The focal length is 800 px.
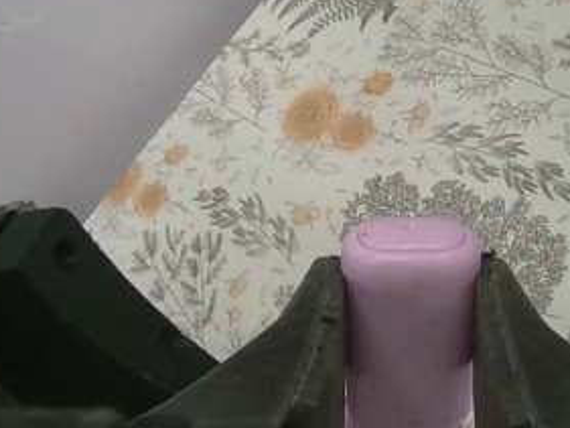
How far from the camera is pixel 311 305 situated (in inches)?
4.64

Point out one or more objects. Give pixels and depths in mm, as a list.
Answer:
- pink-lilac cap (410, 321): 134 mm

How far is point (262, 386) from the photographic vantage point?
0.292 ft

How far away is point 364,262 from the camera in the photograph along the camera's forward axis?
13.1 cm

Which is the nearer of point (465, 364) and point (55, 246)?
point (465, 364)

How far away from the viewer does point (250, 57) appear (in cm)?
62.5

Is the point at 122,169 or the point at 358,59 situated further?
the point at 122,169

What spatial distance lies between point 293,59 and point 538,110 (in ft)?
0.67

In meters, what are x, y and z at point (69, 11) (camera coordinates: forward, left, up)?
(0.600, 0.152, 0.146)

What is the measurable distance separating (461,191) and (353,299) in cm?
35.8

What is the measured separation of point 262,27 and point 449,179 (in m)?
0.23

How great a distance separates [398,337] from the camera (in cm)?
13.6

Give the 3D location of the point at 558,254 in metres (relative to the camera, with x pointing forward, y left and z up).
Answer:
(0.429, -0.152, -0.023)

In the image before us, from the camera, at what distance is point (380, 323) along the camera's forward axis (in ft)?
0.44

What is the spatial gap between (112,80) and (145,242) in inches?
5.31

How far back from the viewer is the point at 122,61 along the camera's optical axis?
64.5cm

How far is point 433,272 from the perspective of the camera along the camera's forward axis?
0.421ft

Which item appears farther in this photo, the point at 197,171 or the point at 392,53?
the point at 197,171
